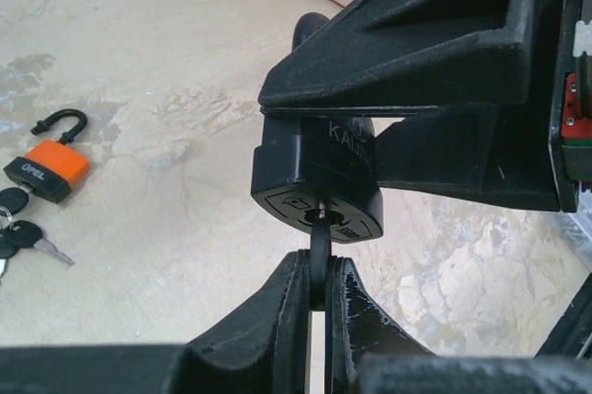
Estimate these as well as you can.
Seen from the camera, to align the gripper with the key at (24,233), should I move the key at (24,233) right or left? Right
Is the sign of range_to(the key at (24,233)) minus range_to(the black padlock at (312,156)) negative or positive? Positive
From the camera's view, the black padlock is on which side of the key at (24,233): left or right? Right
Does the black padlock fail to be nearer the lens than the key at (24,233)? No
